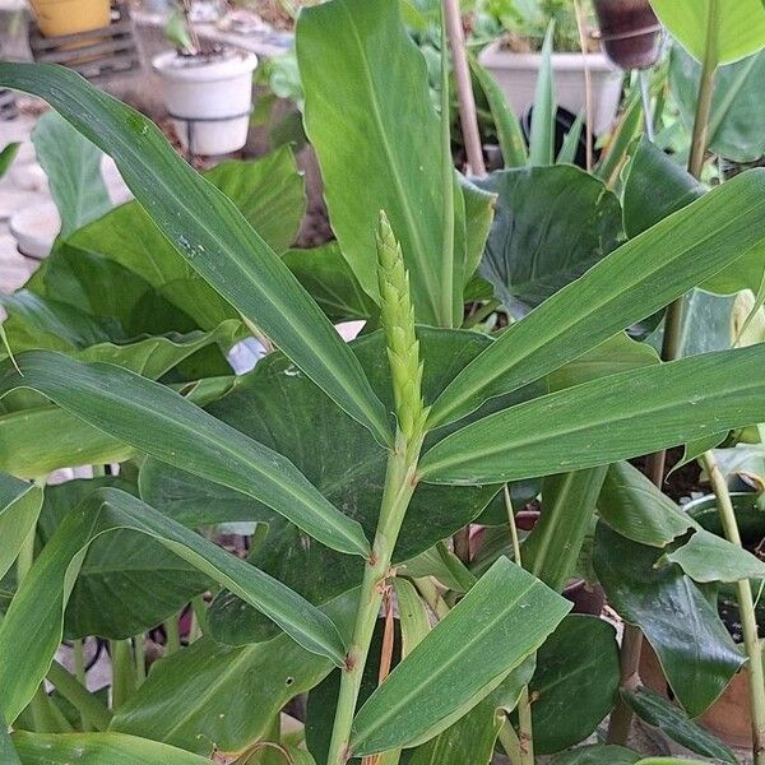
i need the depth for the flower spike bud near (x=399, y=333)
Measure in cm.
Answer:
107.9 cm.
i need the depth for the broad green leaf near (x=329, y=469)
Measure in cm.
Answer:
138.0 cm.
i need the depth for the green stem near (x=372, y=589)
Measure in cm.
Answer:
119.4 cm.
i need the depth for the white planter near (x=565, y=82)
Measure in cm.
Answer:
397.2 cm.
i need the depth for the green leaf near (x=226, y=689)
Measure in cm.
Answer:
143.7 cm.
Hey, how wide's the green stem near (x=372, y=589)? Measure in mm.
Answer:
17 mm.
